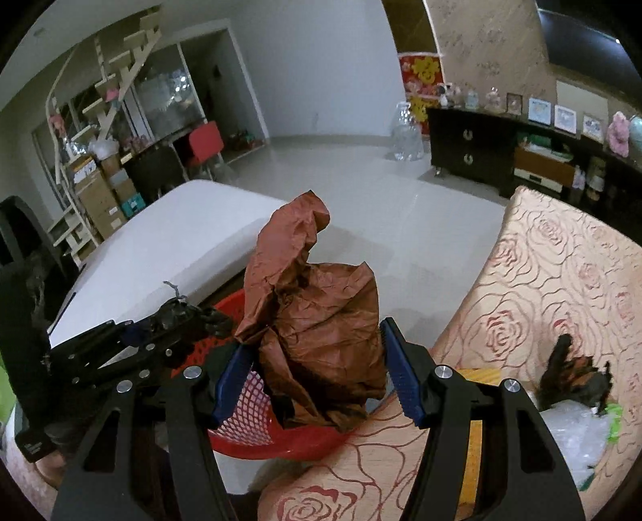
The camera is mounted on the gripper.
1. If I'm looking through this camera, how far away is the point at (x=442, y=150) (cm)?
118 cm
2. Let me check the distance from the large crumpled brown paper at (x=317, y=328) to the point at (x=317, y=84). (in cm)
271 cm
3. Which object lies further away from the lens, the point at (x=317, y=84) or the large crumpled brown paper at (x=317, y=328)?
the point at (x=317, y=84)
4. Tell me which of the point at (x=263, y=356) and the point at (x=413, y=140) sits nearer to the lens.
the point at (x=263, y=356)
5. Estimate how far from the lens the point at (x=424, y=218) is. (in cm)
108 cm
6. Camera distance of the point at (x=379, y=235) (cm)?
107 cm
